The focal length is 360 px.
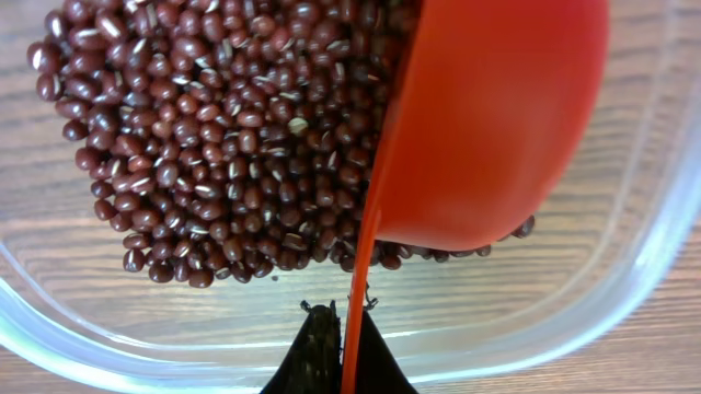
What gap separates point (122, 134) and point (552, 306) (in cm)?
21.0

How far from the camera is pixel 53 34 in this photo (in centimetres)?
9.8

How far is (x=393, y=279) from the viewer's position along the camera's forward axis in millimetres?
178

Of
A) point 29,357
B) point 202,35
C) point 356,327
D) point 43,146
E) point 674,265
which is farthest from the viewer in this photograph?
point 29,357

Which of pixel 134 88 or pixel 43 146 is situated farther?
pixel 43 146

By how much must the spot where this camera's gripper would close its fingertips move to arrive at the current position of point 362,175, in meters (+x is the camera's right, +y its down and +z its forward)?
(0.005, -0.041, 0.015)

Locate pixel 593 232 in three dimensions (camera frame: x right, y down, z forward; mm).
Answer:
(113, 17, 163)

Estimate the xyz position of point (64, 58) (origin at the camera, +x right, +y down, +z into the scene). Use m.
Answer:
(-0.081, -0.039, 0.100)

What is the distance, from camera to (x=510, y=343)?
203 millimetres

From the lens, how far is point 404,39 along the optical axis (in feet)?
0.32

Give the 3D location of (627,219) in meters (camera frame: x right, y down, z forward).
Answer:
(0.126, 0.011, 0.159)

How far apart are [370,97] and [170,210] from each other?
7.2 cm

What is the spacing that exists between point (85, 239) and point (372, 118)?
0.490ft

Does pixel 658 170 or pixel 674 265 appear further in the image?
pixel 674 265

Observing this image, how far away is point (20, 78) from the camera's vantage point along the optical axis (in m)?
0.13

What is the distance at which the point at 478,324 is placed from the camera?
0.20 m

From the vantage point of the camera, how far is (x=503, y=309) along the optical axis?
189 mm

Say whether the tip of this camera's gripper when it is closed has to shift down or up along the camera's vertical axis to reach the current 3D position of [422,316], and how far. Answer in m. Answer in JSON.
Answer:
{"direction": "down", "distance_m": 0.031}

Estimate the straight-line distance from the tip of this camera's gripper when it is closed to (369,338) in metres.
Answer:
0.02

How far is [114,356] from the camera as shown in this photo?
0.21 m

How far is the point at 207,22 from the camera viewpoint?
0.311 ft

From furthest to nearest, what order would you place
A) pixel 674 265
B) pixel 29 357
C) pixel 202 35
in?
pixel 29 357
pixel 674 265
pixel 202 35

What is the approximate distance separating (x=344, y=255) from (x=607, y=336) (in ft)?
0.59

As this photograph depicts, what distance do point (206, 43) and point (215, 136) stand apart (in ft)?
0.09

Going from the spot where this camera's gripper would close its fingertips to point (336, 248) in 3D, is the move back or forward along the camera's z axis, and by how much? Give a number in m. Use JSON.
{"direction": "forward", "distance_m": 0.023}

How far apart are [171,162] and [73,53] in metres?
0.04
